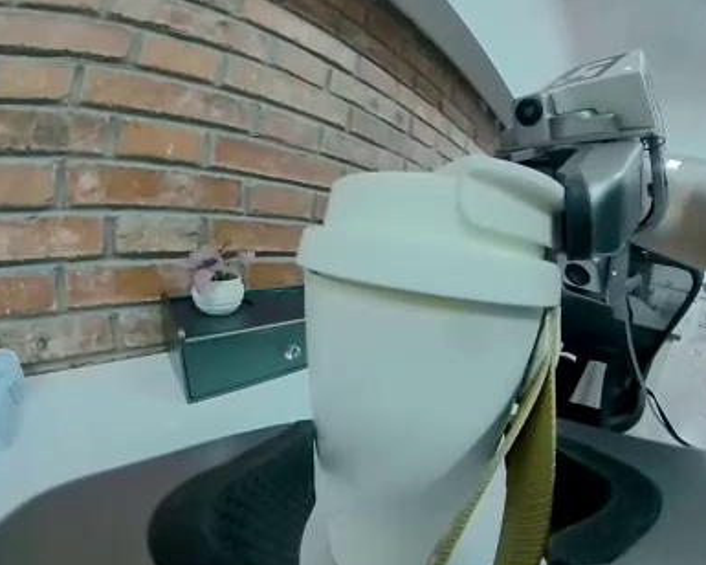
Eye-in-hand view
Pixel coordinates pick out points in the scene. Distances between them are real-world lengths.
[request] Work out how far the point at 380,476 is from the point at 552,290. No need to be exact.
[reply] 7 cm.
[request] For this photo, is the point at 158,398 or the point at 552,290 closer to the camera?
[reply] The point at 552,290.
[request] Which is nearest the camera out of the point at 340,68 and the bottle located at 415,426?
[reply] The bottle located at 415,426.
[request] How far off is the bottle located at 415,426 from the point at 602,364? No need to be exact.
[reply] 92 cm.
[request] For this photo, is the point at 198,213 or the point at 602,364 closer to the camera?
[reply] The point at 198,213.
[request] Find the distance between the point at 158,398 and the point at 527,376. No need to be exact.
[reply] 33 cm.
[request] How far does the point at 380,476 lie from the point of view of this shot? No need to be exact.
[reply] 7 cm.
